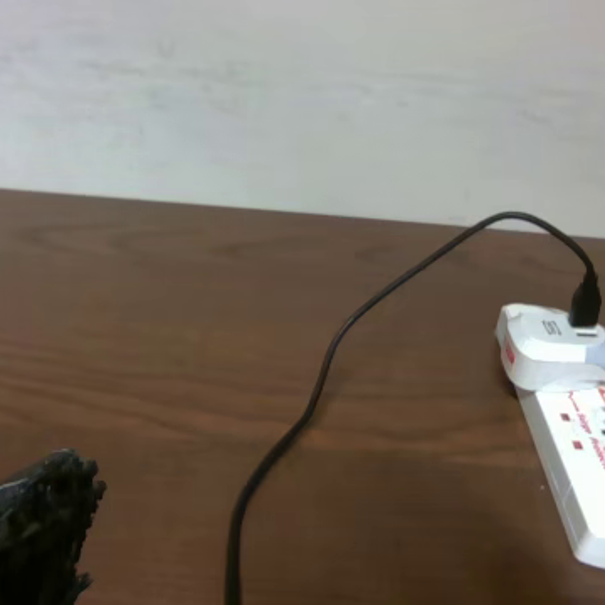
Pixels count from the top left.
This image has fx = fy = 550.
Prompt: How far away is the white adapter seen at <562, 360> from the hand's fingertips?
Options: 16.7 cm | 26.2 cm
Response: 26.2 cm

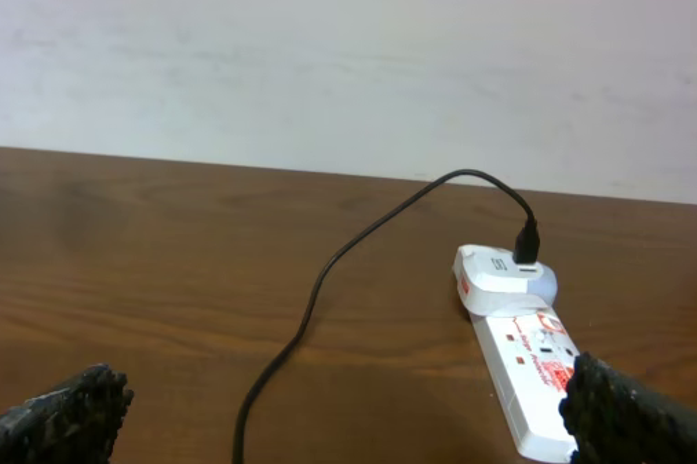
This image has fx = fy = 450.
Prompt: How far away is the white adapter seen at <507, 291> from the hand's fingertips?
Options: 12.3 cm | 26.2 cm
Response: 26.2 cm

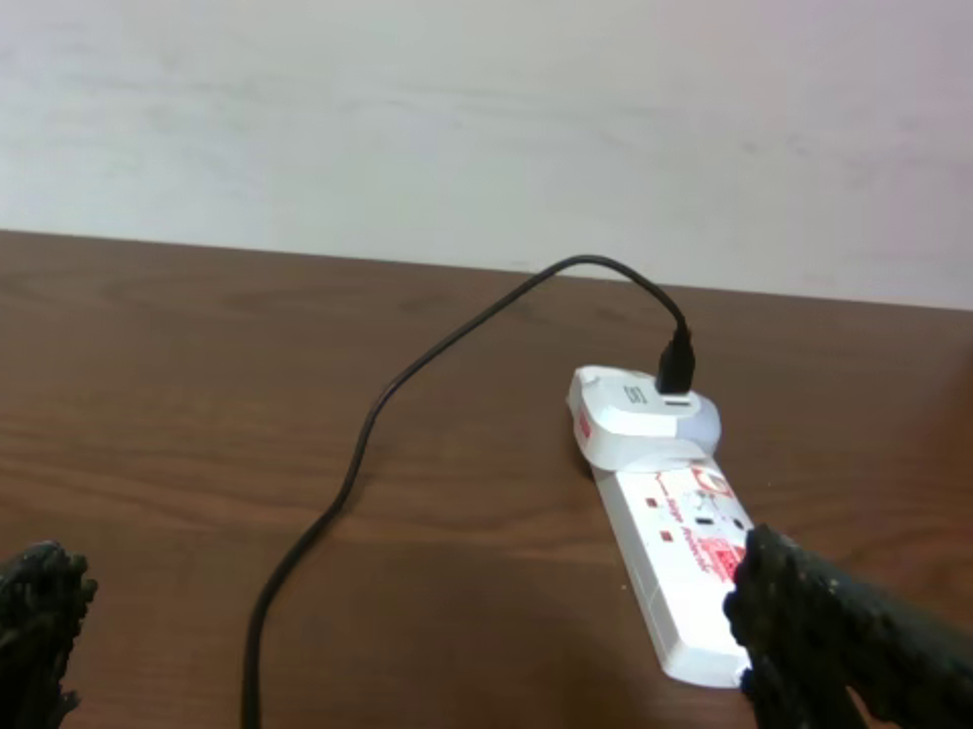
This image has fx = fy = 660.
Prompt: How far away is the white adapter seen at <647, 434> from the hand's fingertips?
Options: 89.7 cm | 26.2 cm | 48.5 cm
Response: 26.2 cm

